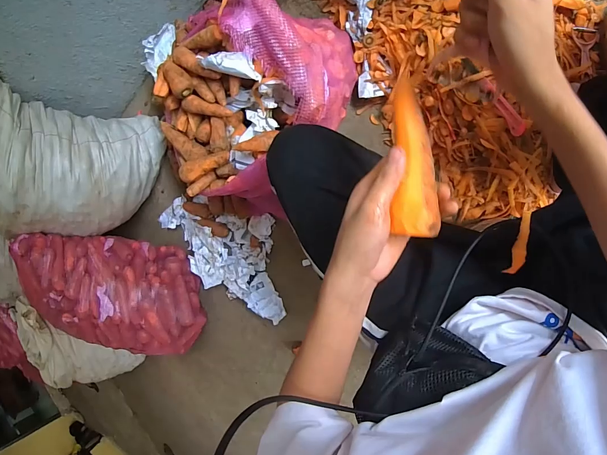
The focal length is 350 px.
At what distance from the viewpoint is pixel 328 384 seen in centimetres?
35.2

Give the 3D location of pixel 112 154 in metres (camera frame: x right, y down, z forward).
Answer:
(-0.583, -0.193, 0.924)

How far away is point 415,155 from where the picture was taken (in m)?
0.283

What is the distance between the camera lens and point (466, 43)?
0.214 meters

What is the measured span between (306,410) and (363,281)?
0.158 metres

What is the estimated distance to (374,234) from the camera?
0.284 meters

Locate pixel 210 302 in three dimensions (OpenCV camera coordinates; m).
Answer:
(-0.337, 0.264, 1.196)

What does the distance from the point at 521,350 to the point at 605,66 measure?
63.7cm

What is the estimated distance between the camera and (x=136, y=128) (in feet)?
3.360

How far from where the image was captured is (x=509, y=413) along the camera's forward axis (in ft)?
0.699

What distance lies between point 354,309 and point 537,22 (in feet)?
0.938

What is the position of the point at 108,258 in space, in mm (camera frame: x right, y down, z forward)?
(-613, 109, 966)

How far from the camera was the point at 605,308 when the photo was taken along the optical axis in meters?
0.269

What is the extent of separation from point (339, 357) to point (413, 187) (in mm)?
187

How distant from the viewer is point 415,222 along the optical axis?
280mm

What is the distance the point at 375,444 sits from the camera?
27.0cm
